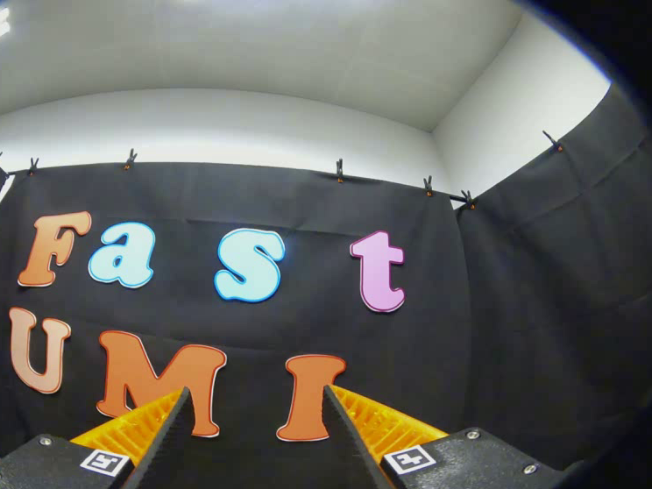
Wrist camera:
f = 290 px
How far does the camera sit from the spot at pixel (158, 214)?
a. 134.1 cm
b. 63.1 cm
b. 63.1 cm
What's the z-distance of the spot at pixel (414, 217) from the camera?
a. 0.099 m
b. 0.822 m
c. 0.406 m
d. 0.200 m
b. 0.822 m
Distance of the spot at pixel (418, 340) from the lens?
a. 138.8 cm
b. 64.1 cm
b. 64.1 cm
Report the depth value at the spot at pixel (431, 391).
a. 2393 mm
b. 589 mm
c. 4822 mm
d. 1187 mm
b. 589 mm
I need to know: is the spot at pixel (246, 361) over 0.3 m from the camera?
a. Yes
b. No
a. Yes
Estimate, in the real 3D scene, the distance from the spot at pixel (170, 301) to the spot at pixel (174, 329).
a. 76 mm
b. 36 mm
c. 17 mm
a. 76 mm
